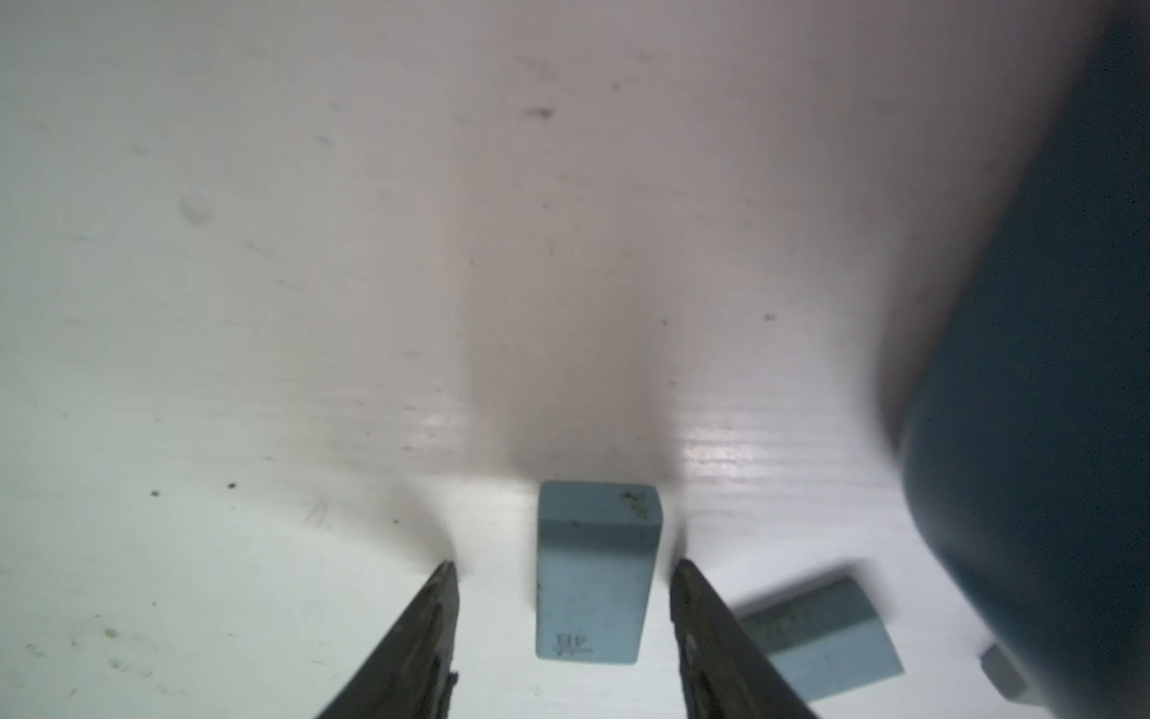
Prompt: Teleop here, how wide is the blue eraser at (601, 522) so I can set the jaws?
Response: 2.4 cm.

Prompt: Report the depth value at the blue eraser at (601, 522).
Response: 7.8 cm.

